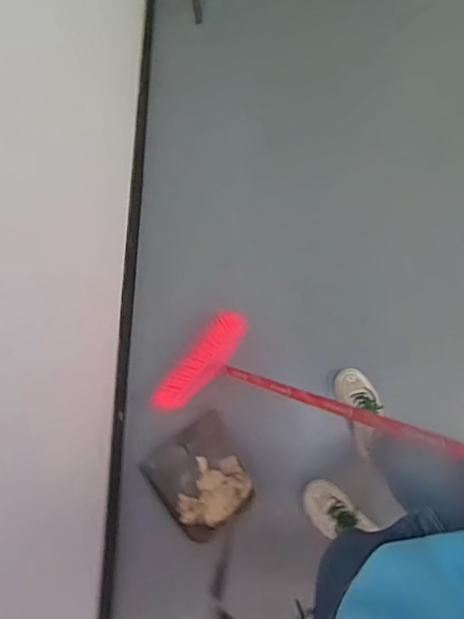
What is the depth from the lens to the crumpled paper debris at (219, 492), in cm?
125.0
